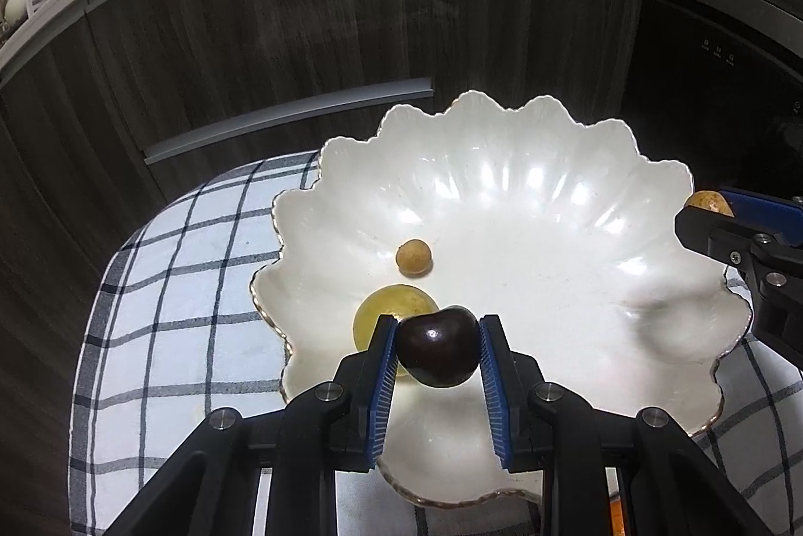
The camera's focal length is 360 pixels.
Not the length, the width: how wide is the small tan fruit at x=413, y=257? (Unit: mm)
About 24 mm.
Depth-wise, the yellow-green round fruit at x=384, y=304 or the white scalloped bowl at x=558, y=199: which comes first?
The yellow-green round fruit.
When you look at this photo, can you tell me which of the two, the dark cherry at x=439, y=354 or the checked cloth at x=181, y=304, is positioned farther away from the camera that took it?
The checked cloth.
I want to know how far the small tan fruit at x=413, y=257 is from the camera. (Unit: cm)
About 22.7 cm.
